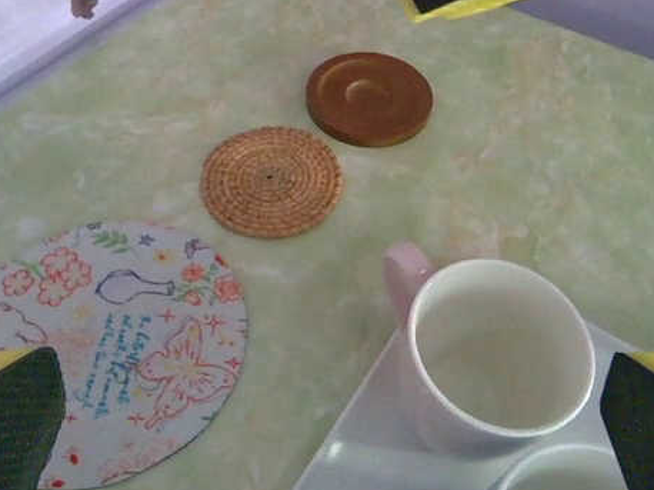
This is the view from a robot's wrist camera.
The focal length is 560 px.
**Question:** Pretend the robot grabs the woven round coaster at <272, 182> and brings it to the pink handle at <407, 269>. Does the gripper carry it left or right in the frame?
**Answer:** Right.

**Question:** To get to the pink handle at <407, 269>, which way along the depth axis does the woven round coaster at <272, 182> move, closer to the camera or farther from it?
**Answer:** Closer.

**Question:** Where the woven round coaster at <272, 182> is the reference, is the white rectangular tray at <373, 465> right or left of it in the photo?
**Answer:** Right.

